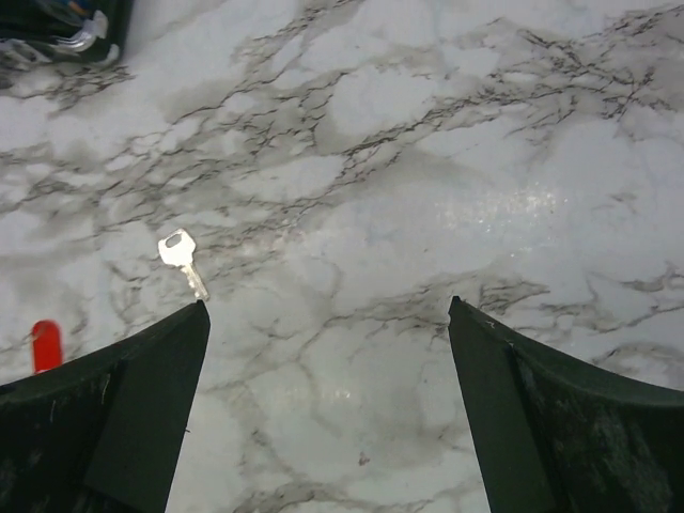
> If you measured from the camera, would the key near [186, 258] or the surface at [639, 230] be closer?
The surface at [639, 230].
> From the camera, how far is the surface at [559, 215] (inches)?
9.6 inches.
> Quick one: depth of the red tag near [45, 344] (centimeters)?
30.1 centimeters.
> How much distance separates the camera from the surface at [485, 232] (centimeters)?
25.2 centimeters.
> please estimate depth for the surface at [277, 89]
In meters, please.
0.274 meters.
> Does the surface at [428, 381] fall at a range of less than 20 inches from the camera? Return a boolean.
True
